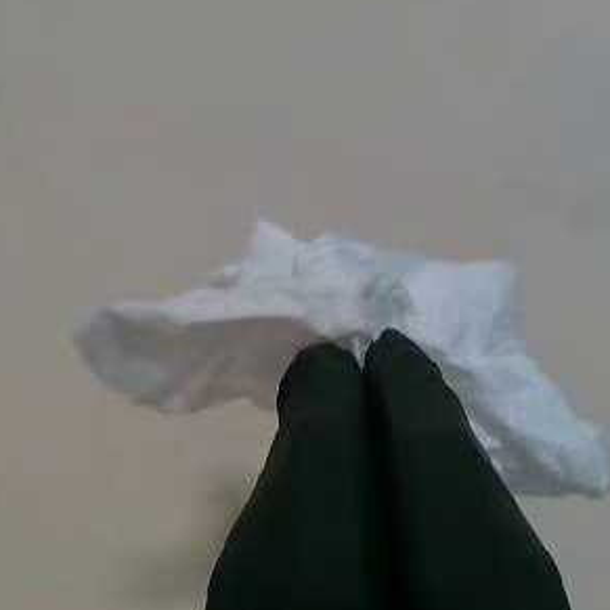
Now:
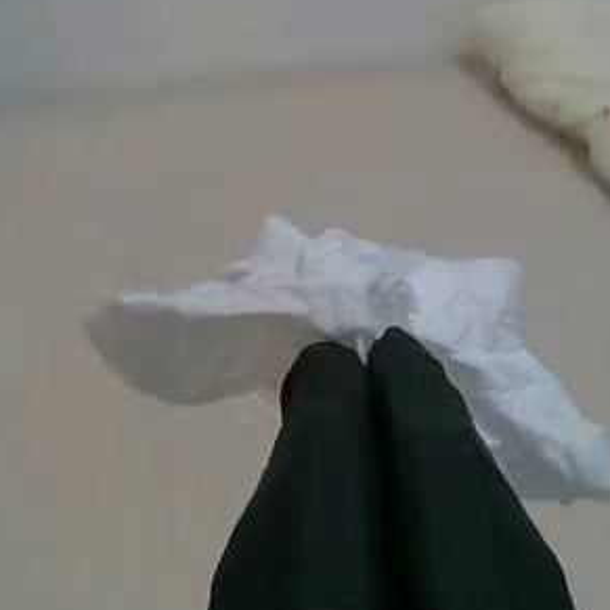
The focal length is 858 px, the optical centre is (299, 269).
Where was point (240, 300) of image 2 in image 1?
moved
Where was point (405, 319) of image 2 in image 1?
moved
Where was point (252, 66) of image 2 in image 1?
out of view
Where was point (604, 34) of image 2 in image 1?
out of view
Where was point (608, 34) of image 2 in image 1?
out of view
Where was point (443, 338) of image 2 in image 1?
moved
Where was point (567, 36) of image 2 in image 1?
out of view
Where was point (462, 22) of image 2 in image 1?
out of view
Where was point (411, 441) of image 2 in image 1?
on the gripper
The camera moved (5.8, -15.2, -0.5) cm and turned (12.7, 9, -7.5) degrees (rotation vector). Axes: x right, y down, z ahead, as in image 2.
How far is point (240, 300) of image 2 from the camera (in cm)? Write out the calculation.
In image 1: it moved, so can't triangulate
Depth by eye ≈ 12.0 cm
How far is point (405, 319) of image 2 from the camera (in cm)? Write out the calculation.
In image 1: it moved, so can't triangulate
Depth by eye ≈ 11.9 cm
